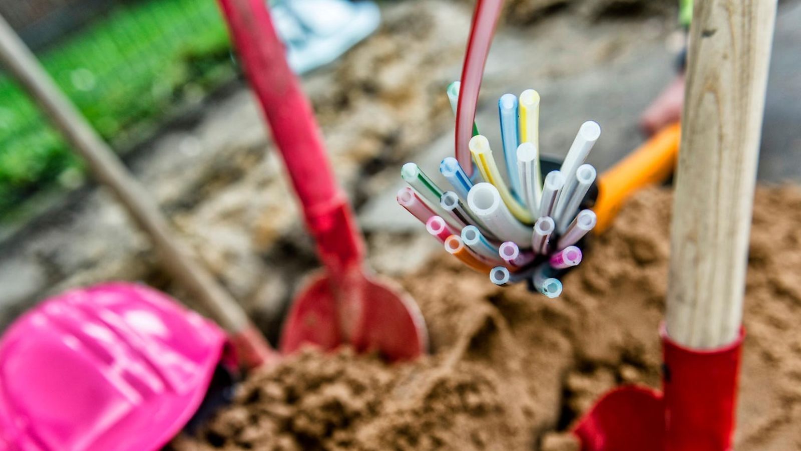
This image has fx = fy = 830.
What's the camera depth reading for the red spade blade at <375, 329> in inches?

40 inches

